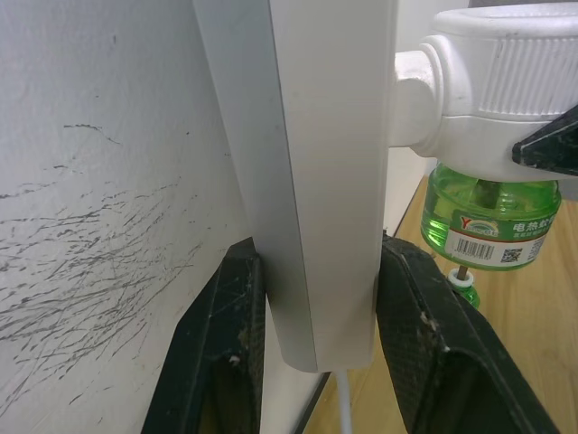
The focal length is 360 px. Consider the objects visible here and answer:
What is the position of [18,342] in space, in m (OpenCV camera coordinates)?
(-0.065, 0.030, 0.085)

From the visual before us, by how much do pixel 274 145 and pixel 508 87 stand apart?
7.0 cm

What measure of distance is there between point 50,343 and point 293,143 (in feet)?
0.271

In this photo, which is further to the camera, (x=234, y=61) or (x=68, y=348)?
(x=68, y=348)

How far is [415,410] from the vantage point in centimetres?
6.6

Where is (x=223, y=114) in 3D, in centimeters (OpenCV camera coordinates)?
(-1.2, -1.9, 6.8)

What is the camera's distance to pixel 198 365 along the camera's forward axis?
0.058 metres

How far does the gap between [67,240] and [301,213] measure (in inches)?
2.36

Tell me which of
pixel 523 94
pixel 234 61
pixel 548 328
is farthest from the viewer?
pixel 548 328

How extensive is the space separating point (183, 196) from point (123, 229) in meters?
0.023

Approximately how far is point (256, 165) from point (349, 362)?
6.3 cm

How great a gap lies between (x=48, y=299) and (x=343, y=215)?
76 mm

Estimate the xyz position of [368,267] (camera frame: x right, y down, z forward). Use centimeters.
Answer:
(1.8, 1.1, 8.0)

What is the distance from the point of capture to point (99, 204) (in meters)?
0.092

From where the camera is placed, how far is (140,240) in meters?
0.107

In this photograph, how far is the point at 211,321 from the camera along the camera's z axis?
0.064 m

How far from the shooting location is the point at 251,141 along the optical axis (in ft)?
0.225

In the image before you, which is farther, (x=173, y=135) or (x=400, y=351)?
(x=173, y=135)

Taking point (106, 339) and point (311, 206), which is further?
point (106, 339)

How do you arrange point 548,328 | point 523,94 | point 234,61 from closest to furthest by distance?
1. point 234,61
2. point 523,94
3. point 548,328

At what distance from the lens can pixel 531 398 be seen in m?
0.055

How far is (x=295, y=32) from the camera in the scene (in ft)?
0.191

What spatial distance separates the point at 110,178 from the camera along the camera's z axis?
0.305 ft
